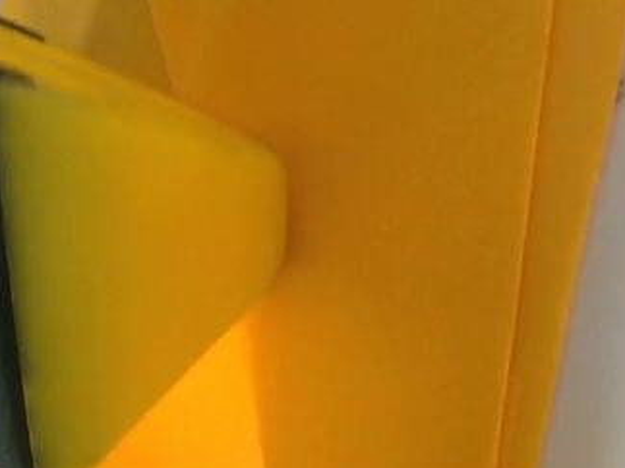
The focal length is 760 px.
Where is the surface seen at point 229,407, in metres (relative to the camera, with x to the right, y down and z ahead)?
(-0.011, 0.022, 0.096)

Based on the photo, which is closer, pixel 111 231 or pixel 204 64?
pixel 111 231

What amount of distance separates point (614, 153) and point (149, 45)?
0.205 ft

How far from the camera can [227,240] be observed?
76 mm

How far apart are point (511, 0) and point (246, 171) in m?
0.03

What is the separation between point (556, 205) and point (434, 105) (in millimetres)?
16

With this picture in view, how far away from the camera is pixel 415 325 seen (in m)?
0.08

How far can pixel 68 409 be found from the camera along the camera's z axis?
0.06m

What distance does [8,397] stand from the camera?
61mm

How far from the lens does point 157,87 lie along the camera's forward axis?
10.3 cm

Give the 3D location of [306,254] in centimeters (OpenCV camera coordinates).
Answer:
(-0.1, 0.2, 8.8)

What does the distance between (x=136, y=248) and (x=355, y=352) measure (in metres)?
0.03

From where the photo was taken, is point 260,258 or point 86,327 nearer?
point 86,327

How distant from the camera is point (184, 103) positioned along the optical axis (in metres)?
0.10

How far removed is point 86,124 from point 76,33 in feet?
0.20

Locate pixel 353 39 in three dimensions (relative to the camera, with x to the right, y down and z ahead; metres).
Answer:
(0.004, -0.021, 0.084)

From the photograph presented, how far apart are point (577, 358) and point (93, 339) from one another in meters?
0.04

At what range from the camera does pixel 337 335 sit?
8.6 centimetres

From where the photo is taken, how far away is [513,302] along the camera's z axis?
7.5 centimetres

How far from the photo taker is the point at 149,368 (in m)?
0.07
